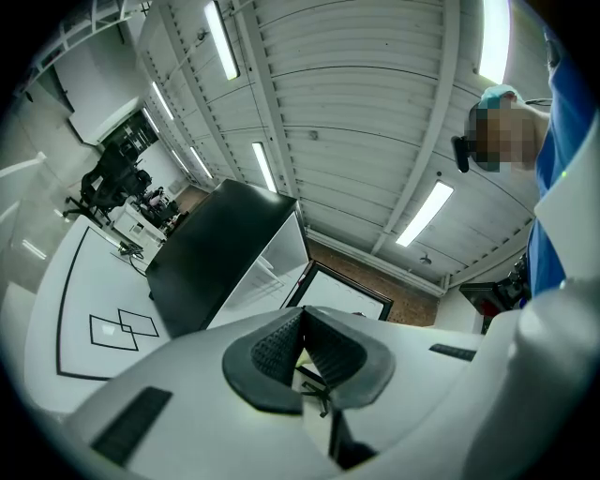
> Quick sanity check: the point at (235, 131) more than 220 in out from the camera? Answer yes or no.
No.
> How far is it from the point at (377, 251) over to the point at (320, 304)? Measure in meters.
Around 2.675 m.
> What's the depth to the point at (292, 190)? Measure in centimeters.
278.0 cm, roughly.
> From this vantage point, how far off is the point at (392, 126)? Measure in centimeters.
111.4 cm from the camera.
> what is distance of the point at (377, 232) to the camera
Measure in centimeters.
It's 256.3 cm away.
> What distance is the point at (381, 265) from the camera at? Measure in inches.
It's about 106.9 in away.
